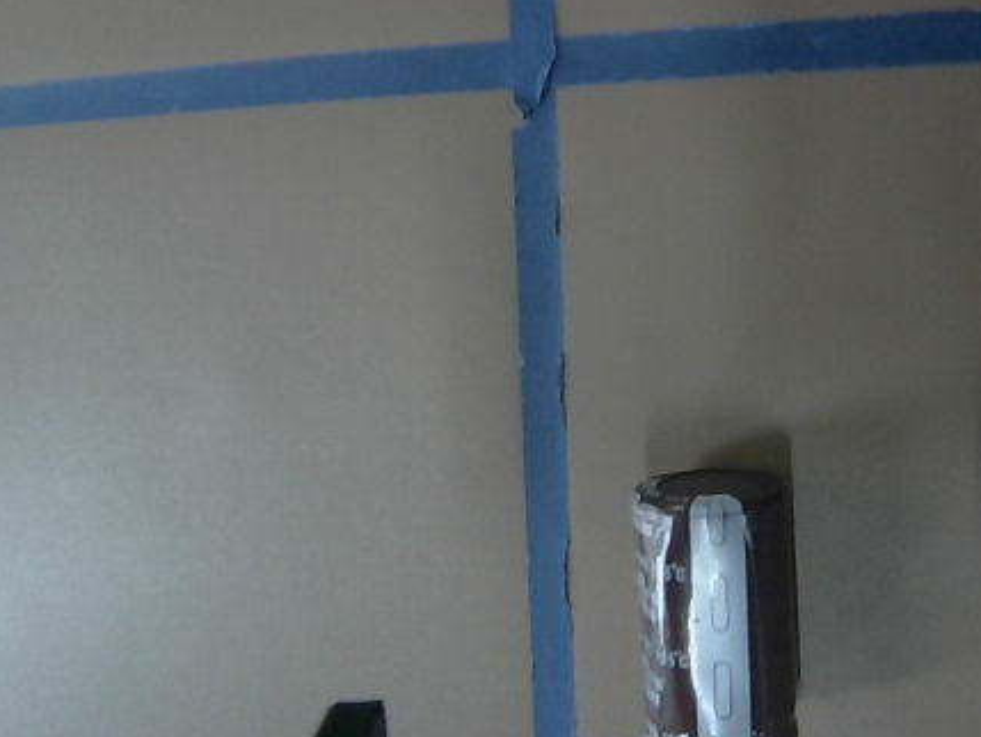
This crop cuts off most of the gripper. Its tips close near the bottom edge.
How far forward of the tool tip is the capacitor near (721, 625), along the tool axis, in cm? ~3.2cm
